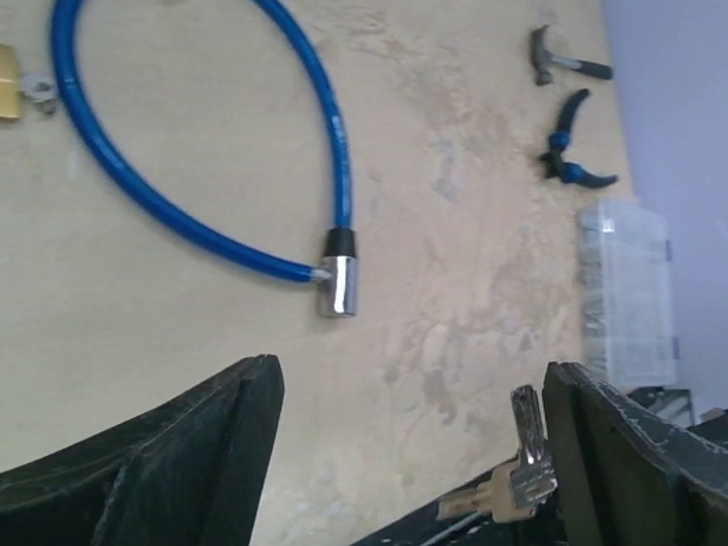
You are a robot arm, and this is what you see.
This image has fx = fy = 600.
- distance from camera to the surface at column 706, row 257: 71 cm
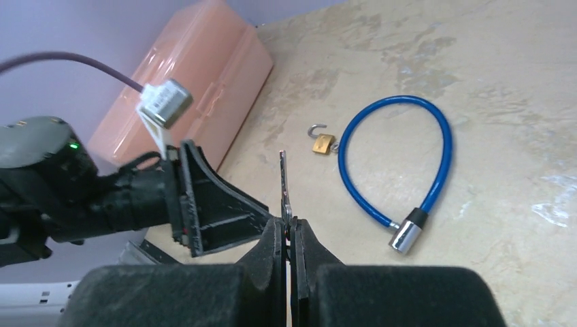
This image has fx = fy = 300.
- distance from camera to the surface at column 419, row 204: 39 cm
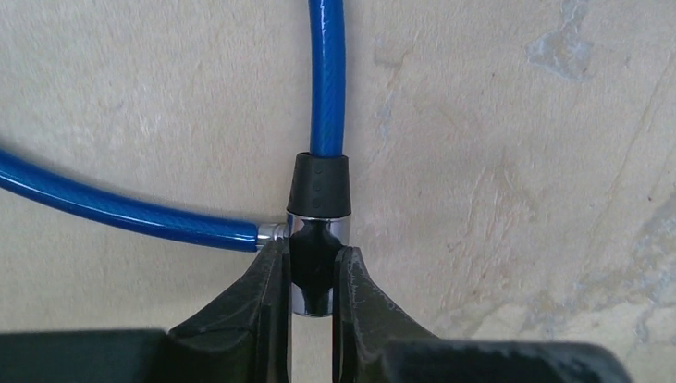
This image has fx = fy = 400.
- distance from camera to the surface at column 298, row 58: 15 cm
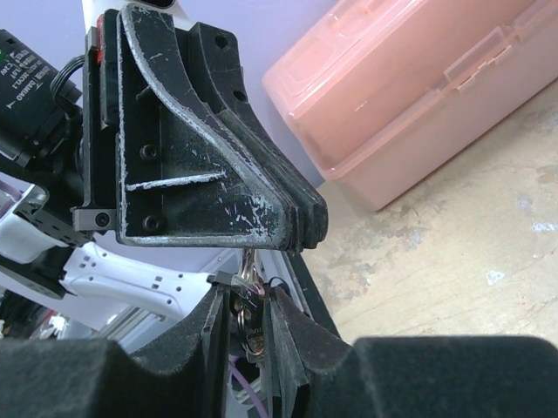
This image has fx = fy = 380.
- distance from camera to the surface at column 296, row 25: 59 cm
